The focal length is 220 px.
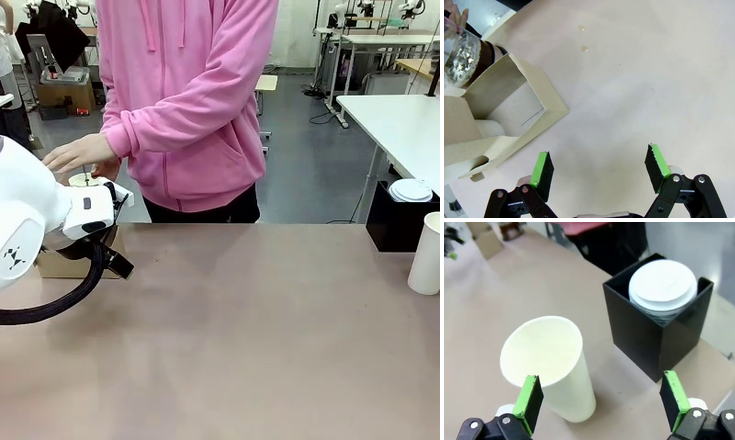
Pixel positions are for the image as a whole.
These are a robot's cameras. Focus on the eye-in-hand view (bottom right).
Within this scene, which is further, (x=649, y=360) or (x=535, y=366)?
(x=649, y=360)

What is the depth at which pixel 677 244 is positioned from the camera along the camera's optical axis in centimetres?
202.5

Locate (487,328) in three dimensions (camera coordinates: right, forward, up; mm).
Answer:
(-249, 491, 4)

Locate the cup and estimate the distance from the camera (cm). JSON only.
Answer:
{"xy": [554, 368], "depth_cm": 27.1}

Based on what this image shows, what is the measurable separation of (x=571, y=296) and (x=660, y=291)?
27.8 cm

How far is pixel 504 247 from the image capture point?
765 mm

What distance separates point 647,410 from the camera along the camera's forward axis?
304mm

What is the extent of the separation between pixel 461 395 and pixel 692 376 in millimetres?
441

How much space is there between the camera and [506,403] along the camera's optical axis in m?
0.355

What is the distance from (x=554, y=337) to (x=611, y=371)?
14.8 cm

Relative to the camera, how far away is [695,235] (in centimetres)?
209.2

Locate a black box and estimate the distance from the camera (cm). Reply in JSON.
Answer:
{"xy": [660, 325], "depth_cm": 22.7}

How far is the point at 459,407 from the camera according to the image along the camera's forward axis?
366 mm

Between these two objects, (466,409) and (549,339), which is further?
(466,409)

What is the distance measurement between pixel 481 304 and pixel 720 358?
0.594 m

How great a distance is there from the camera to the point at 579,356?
7.98 inches

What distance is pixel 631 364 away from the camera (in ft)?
1.180

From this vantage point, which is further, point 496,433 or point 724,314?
point 724,314

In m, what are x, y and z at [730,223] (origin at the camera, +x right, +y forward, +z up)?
(1.886, 2.179, 1.402)
